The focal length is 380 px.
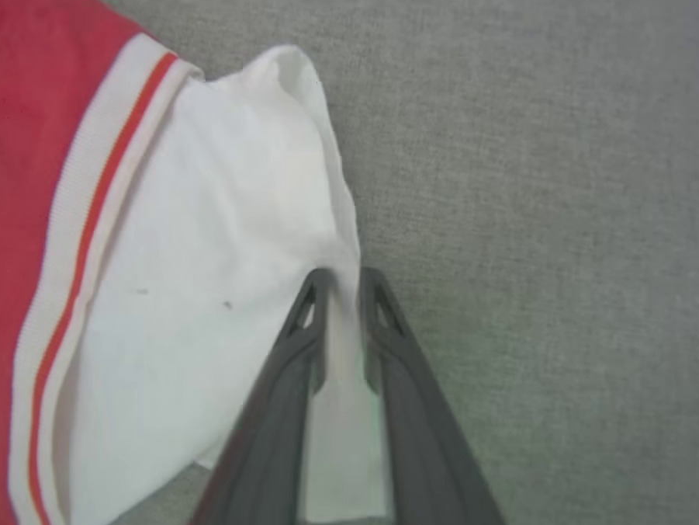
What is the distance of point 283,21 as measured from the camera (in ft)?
0.432

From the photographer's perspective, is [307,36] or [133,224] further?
[307,36]

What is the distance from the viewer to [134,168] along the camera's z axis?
109mm

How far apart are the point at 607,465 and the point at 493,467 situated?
36 millimetres

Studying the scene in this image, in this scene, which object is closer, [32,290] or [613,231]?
[32,290]

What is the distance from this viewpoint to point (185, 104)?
112mm

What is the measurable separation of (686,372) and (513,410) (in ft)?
0.199

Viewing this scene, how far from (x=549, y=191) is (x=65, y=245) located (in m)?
0.153

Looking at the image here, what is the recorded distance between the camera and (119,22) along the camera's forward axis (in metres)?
0.112

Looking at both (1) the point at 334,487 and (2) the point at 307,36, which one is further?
(2) the point at 307,36

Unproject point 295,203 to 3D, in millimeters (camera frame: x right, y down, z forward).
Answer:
(-15, -17, 105)

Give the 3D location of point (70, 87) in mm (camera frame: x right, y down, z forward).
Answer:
(-83, -52, 107)

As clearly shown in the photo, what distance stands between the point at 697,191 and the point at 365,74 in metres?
0.124

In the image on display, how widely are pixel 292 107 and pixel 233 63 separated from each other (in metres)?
0.041

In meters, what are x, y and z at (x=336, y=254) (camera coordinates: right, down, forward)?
(-0.004, -0.002, 0.104)

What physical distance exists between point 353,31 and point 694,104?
0.131 meters

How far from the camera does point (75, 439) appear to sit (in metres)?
0.107

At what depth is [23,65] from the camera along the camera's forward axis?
0.110 metres

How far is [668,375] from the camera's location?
0.394 feet

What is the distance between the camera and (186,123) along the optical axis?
0.367ft

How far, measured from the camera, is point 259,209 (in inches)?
4.27
